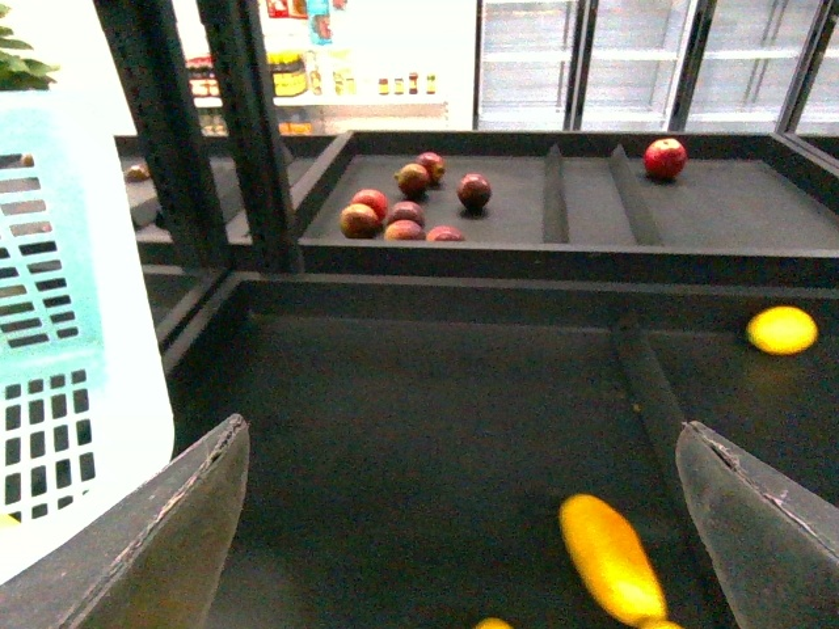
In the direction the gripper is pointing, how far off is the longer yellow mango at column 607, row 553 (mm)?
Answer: Approximately 216 millimeters
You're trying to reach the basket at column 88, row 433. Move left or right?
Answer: Left
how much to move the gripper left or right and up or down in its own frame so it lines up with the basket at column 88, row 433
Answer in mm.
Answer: Left by 251 millimeters; down by 190 millimeters
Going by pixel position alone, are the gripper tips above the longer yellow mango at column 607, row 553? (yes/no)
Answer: Yes
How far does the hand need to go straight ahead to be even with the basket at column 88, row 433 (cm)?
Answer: Approximately 20.9 centimeters
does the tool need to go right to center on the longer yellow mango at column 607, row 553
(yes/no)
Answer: Yes
